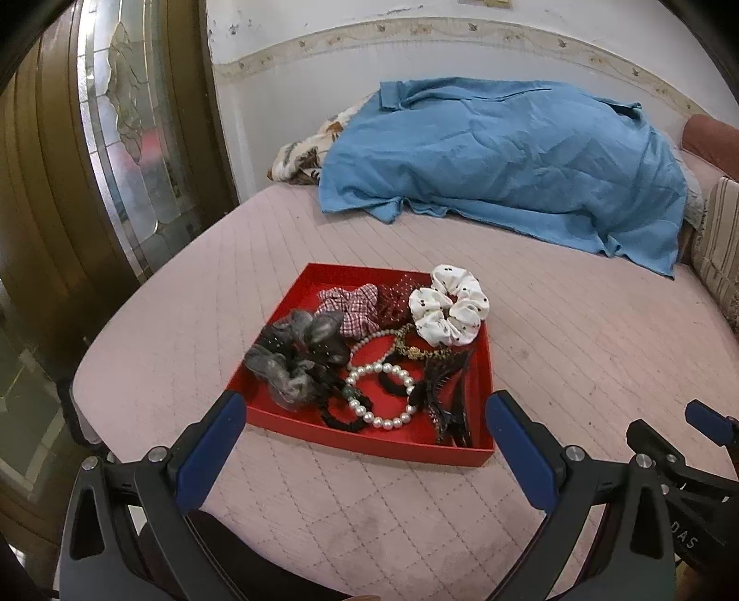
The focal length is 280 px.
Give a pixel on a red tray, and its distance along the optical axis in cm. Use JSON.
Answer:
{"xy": [370, 444], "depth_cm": 20.2}

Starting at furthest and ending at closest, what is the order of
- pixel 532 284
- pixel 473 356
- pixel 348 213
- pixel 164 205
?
1. pixel 164 205
2. pixel 348 213
3. pixel 532 284
4. pixel 473 356

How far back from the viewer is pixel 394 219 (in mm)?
579

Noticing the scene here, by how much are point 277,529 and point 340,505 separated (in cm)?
5.7

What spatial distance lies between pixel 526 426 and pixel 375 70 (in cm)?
102.8

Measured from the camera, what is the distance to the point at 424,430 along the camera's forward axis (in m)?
0.230

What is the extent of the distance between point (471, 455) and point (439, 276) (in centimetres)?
18.6

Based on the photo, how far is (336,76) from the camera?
73.0 cm

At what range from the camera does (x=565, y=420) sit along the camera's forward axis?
0.219 metres

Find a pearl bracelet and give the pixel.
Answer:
(384, 393)

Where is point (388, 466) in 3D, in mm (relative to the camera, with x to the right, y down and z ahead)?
(17, 128, 209)

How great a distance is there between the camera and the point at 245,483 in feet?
0.646

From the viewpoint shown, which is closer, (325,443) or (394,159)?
(325,443)

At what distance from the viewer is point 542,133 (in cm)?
44.5

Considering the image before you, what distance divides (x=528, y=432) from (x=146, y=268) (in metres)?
1.061

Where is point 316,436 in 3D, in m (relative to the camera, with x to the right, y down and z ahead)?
(-0.041, 0.104, 0.216)

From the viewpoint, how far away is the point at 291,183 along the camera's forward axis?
0.786 meters

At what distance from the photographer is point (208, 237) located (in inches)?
23.83

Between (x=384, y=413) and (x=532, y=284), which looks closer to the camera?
(x=384, y=413)
